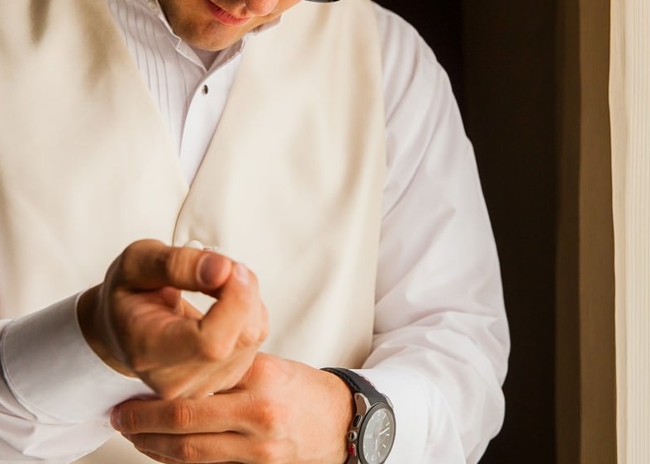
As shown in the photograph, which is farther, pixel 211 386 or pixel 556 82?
pixel 556 82

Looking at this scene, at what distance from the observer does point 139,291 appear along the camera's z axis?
0.77m

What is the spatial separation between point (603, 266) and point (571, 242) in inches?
1.6

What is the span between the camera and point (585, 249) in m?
1.04

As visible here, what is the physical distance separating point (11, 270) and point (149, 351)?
0.28m

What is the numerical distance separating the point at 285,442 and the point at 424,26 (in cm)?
45

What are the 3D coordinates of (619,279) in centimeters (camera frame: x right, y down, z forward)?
(30, 5, 103)

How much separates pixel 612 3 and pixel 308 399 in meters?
0.51

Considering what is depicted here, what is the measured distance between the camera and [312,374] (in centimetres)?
90

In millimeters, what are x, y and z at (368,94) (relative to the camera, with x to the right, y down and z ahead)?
(46, -144, 1047)

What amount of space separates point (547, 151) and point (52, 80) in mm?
507

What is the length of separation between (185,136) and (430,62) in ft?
0.87

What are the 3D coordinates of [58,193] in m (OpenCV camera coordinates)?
(-0.25, -0.04, 0.98)

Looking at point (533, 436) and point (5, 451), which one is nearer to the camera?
point (5, 451)

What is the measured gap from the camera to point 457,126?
41.5 inches

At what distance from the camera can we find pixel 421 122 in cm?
106

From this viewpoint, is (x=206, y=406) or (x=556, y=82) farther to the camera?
(x=556, y=82)

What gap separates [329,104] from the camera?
104 centimetres

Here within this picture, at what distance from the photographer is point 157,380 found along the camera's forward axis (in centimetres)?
78

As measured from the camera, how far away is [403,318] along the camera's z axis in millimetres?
1060

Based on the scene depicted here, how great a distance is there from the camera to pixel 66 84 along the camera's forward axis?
3.23 feet
